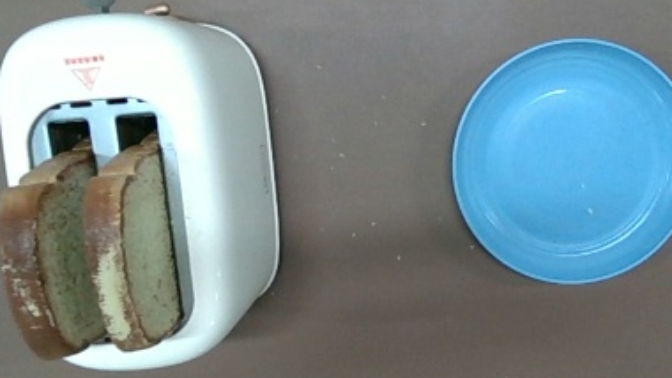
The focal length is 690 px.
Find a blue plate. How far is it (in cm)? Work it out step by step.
Location: (575, 156)
Opposite edges: (575, 39), (575, 283)
Apparent size = 283 - 39 = 244 px
Physical size ≈ 19.8 cm
Distance = focal length · physical size / apparent size = 690 · 19.8 / 244 = 56.0 cm
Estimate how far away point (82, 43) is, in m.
0.401
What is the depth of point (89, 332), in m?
0.391
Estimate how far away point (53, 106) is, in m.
0.408
